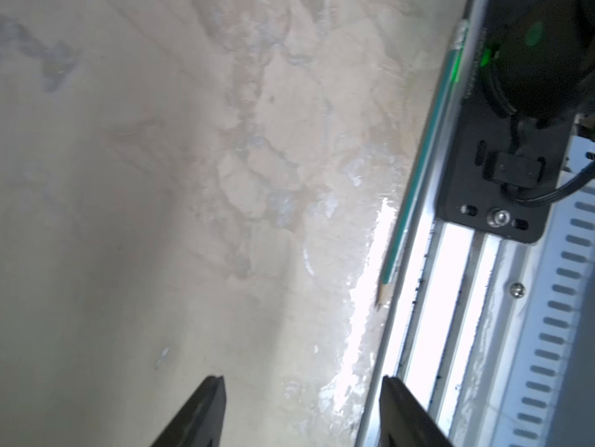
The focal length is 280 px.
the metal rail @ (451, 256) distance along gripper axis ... 10 cm.
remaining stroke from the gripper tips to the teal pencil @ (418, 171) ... 12 cm.
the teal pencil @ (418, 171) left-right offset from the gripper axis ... Right by 7 cm.
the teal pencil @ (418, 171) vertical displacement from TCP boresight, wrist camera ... Up by 4 cm.
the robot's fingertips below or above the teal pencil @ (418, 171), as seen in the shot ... Below.
